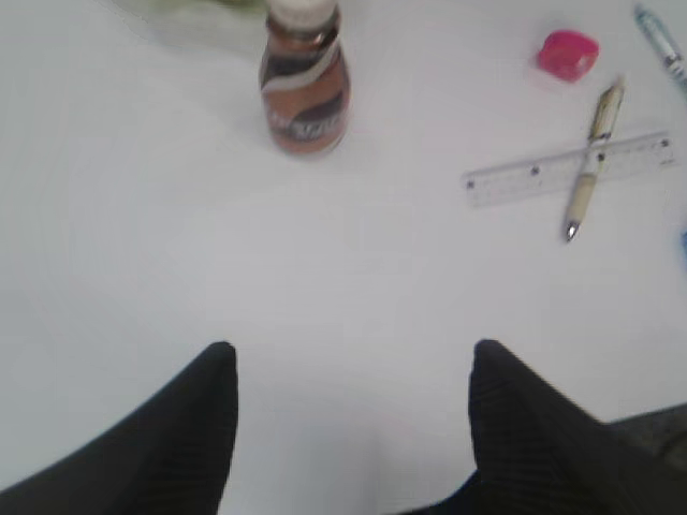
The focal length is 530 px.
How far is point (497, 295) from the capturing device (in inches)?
15.13

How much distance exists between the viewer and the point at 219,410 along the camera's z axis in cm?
10.4

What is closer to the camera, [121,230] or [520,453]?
[520,453]

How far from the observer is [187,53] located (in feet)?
1.341

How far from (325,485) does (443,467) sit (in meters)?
0.081

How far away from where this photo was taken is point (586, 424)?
0.275 feet

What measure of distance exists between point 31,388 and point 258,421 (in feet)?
0.492

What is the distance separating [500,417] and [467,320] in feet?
0.942

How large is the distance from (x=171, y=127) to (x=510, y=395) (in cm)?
35.7

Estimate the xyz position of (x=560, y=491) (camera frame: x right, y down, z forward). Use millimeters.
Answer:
(31, 36, 75)

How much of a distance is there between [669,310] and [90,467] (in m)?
0.420

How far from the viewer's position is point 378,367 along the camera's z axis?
0.369 m

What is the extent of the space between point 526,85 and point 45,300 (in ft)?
1.277

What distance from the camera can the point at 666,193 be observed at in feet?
1.344

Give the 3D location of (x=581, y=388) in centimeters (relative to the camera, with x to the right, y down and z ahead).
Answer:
(16.7, 10.5, 37.6)

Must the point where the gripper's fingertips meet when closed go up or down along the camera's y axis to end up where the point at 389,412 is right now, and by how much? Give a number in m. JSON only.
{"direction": "down", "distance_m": 0.087}

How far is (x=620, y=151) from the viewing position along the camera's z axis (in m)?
0.414

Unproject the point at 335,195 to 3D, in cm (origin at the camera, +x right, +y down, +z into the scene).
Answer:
(-0.7, -3.3, 39.1)

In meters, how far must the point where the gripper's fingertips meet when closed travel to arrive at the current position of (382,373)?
0.257

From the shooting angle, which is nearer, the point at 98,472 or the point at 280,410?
the point at 98,472

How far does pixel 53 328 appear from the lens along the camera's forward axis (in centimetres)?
35.9

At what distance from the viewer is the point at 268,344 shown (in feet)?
1.203

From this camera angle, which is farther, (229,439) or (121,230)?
(121,230)

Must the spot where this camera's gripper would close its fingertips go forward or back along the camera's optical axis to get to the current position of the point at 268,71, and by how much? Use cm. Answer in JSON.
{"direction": "forward", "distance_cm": 18.2}

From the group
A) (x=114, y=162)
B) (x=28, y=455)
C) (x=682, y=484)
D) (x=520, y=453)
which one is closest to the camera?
(x=682, y=484)

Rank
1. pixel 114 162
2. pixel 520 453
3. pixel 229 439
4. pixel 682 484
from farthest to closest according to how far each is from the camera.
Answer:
pixel 114 162 → pixel 229 439 → pixel 520 453 → pixel 682 484

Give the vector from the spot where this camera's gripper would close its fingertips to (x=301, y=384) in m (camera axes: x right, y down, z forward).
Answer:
(-0.032, 0.068, 0.243)
